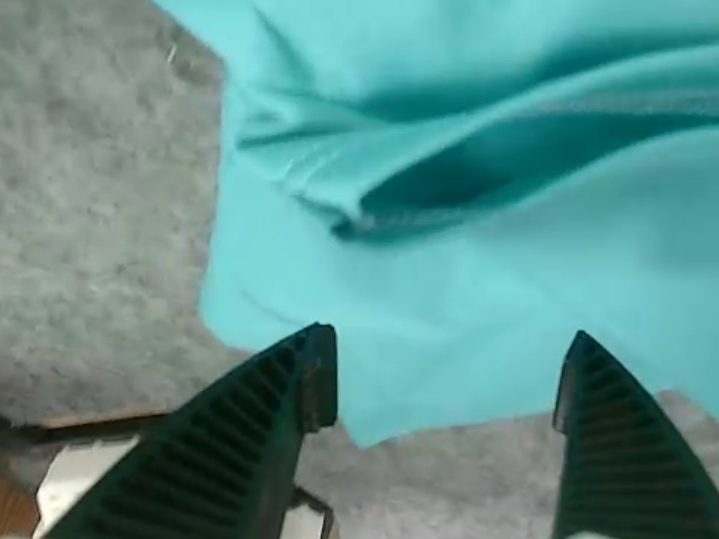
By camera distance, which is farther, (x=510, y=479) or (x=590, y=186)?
(x=510, y=479)

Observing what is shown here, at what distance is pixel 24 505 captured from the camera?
0.282m

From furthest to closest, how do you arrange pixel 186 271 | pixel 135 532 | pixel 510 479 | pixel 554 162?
pixel 510 479, pixel 186 271, pixel 554 162, pixel 135 532

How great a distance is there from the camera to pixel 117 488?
87 millimetres

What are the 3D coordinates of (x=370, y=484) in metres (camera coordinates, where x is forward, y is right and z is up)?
(0.246, 0.004, -0.076)

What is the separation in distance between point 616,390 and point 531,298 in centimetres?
7.0

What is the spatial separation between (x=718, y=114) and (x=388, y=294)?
87 millimetres

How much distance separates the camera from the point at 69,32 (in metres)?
0.146

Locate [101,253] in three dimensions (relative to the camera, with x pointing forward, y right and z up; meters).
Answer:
(0.188, -0.071, 0.004)

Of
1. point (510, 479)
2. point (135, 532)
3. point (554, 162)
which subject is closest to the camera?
point (135, 532)

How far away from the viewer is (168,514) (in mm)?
85

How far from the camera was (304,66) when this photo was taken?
14.3 centimetres

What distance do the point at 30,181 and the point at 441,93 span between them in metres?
0.107

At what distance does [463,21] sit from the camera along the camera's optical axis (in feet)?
0.437

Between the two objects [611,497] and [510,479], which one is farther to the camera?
[510,479]

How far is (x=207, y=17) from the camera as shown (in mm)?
138

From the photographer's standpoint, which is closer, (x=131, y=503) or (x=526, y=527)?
(x=131, y=503)

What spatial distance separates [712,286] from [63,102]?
161 mm

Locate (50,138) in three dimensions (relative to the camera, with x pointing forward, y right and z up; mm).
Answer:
(164, -75, 32)

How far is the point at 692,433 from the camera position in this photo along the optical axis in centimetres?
20.6

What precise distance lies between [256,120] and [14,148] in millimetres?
64

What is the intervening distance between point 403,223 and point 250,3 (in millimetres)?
61

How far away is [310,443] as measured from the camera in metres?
0.235
